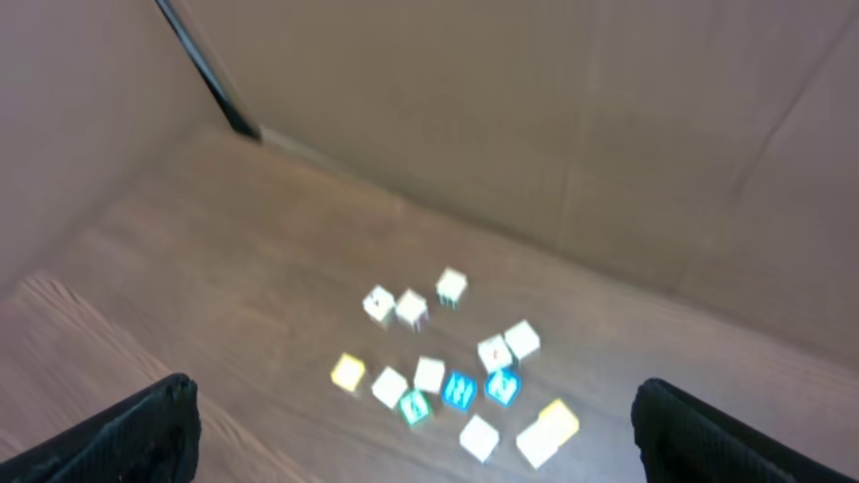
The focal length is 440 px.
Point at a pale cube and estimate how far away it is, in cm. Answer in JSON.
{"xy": [392, 384], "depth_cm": 48.0}
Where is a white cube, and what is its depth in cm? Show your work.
Location: (478, 436)
Opposite edges: (464, 427), (493, 449)
Size in the image = sqrt((493 - 464)**2 + (449 - 427)**2) = 36 px
Physical size ~ 3.4 cm
Depth = focal length * physical size / size in the image = 440 * 3.4 / 36 = 41.6 cm
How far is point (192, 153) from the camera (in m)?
0.840
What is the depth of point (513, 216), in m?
0.585
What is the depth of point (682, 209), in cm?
41.5
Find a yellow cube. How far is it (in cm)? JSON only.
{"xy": [556, 413], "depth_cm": 43.4}
